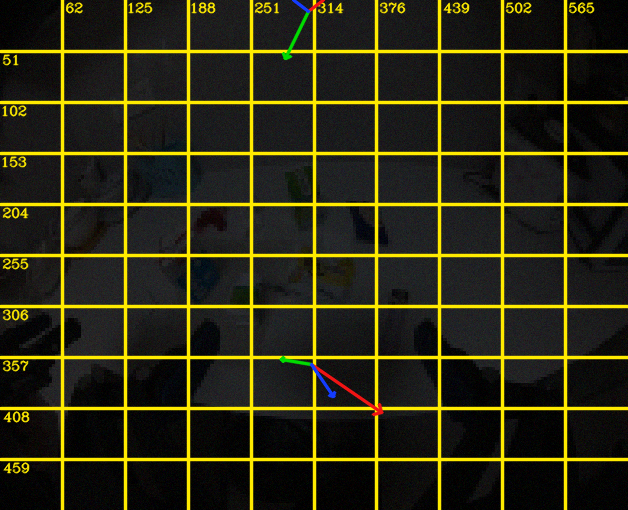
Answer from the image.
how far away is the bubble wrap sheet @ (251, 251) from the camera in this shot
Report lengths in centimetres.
40.9cm

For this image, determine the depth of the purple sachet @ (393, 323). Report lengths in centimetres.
31.1cm

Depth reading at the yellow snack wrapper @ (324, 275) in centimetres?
35.8cm

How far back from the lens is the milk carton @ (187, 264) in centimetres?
29.4cm

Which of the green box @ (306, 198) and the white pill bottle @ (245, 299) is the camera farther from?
the green box

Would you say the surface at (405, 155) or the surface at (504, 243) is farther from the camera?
the surface at (405, 155)

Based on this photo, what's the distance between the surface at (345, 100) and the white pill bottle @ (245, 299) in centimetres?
44.9cm

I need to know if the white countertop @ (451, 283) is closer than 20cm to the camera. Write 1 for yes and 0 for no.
0

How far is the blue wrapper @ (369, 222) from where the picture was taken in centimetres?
38.5cm

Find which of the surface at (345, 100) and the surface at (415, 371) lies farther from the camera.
the surface at (345, 100)

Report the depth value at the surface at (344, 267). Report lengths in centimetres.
35.7cm

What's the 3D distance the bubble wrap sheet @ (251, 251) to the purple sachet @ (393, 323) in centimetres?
26.0cm

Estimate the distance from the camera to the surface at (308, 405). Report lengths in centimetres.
25.5cm

